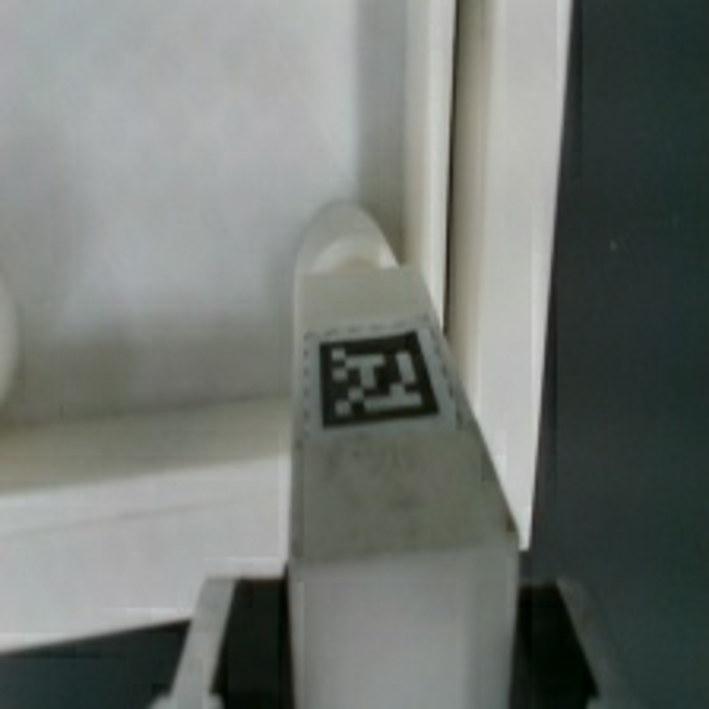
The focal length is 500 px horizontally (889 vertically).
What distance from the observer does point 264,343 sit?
16.3 centimetres

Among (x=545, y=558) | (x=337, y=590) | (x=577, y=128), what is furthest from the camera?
(x=545, y=558)

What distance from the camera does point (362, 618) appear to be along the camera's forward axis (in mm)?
67

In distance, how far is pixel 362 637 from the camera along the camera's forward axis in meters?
0.067

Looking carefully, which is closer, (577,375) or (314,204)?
(314,204)

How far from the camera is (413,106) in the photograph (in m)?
0.155

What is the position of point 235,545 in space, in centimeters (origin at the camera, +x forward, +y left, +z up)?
(14.6, 3.6, -3.2)

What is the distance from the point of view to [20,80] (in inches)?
5.50

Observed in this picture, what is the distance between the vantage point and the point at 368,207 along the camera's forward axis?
159mm

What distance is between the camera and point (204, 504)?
0.143 meters

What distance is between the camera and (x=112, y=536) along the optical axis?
141mm

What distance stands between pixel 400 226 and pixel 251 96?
0.168 feet

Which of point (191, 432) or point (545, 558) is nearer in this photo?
point (191, 432)

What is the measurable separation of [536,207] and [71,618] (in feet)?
0.478

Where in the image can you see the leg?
(394, 444)

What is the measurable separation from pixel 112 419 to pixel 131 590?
0.034 meters

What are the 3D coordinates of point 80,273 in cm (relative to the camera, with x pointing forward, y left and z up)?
(15.2, 8.4, 1.3)
